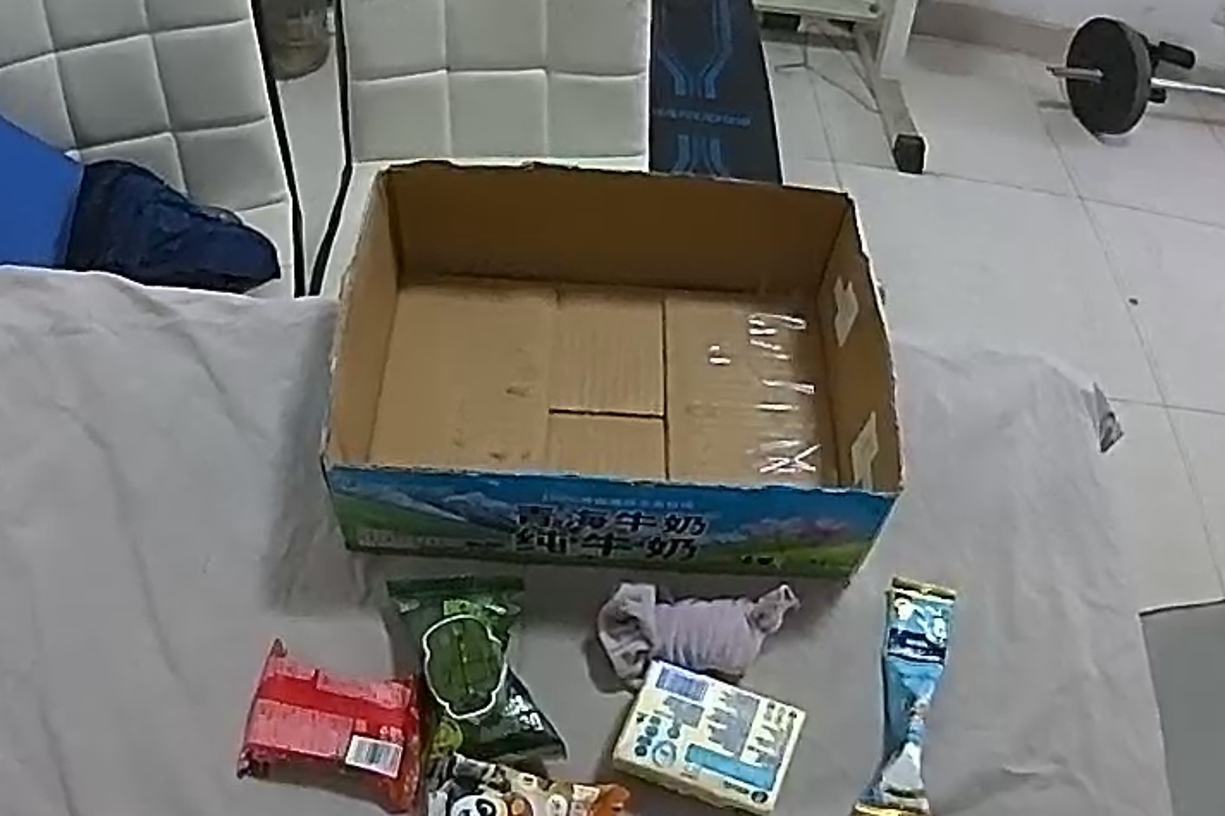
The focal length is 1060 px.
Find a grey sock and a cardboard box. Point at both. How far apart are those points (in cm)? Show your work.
Grey sock: pixel (690, 632), depth ≈ 60.8 cm
Cardboard box: pixel (606, 369), depth ≈ 73.9 cm
Gap in the image plane ≈ 17.6 cm
Depth gap = 73.9 − 60.8 = 13.1 cm
Distance = √(gap in the image plane² + depth gap²) = √(17.6² + 13.1²) = 21.9 cm
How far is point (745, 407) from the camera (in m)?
0.721
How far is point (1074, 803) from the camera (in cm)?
56.3
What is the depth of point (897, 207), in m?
1.823
